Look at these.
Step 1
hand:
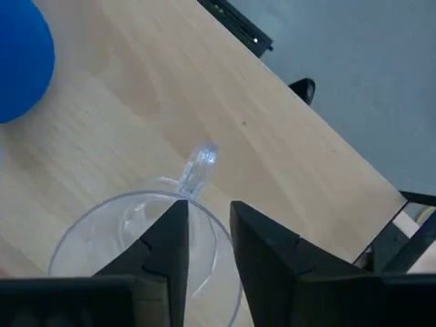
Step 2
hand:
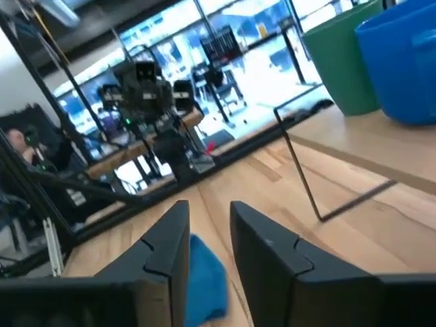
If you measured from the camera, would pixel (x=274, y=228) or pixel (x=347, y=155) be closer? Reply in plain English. It's pixel (x=274, y=228).
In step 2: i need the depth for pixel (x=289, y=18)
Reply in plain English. Maybe 170.1 inches.
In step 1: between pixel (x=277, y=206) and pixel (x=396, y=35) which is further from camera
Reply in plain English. Farther: pixel (x=396, y=35)
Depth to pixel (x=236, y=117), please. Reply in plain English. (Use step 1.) 7.8 inches or so.
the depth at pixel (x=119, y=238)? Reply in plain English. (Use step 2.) Maybe 27.4 inches.
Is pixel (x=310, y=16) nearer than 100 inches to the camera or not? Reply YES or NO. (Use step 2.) NO.
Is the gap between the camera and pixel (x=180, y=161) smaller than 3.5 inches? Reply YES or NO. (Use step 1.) NO.
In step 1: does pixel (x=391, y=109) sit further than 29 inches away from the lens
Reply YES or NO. YES.
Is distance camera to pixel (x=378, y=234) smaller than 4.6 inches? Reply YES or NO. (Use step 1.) NO.
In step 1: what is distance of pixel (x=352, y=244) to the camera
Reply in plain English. 8.5 inches from the camera.
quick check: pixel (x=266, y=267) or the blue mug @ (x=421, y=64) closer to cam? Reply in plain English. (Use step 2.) Pixel (x=266, y=267) sits closer.
